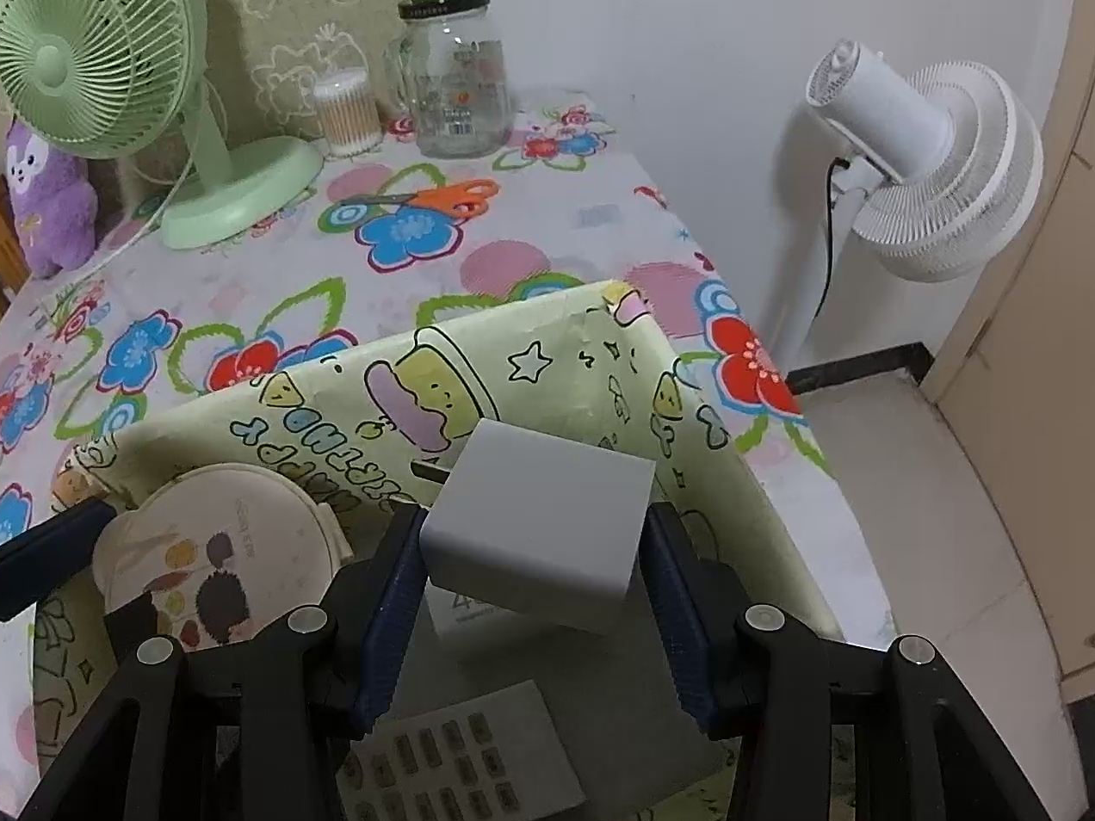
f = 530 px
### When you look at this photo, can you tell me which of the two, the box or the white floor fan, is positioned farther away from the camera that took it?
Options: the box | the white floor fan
the white floor fan

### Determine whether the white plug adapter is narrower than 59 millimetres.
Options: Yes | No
Yes

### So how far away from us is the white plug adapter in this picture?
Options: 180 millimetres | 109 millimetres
109 millimetres

